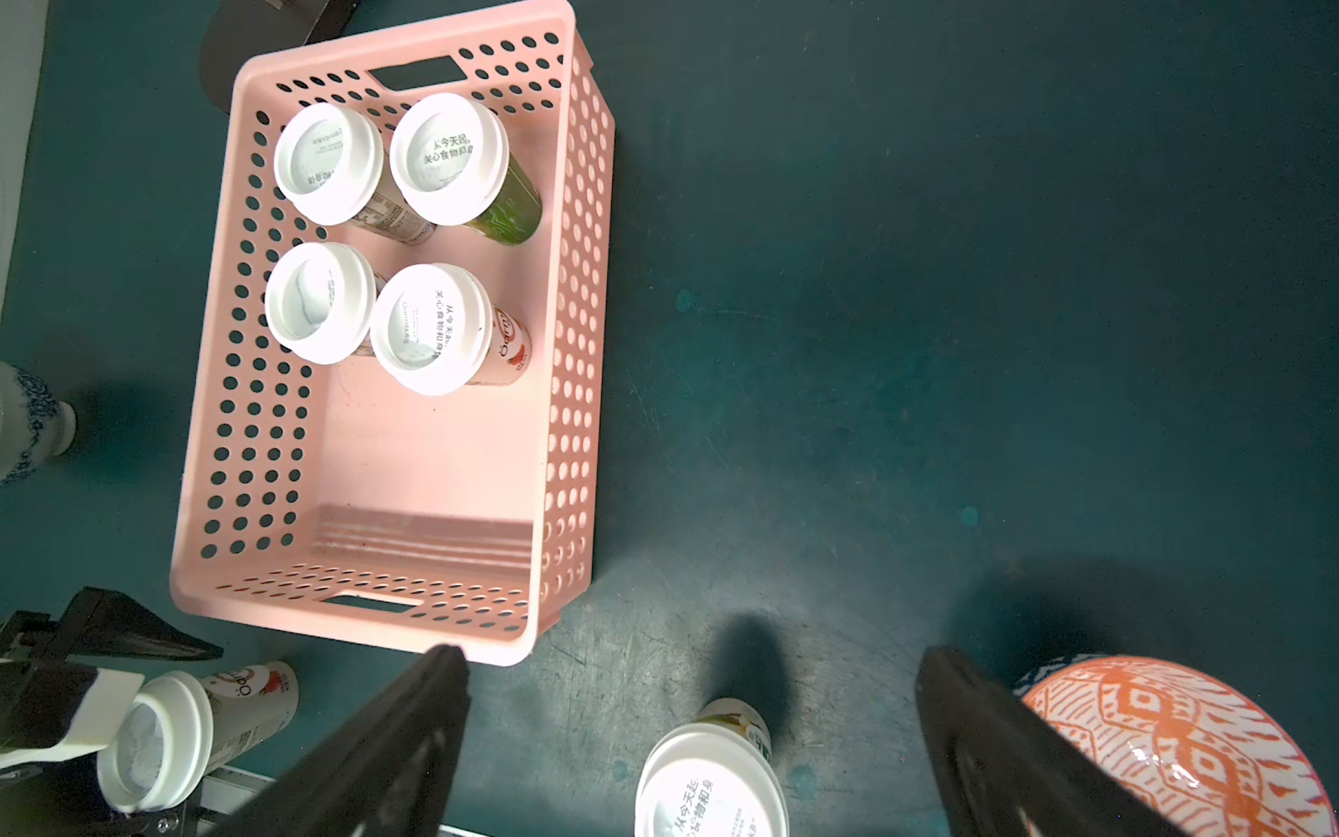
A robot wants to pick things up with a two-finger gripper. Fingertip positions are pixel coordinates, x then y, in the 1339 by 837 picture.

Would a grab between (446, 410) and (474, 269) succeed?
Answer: Yes

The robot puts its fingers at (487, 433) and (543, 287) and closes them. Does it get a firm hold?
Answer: No

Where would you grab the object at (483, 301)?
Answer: [[436, 410], [487, 269]]

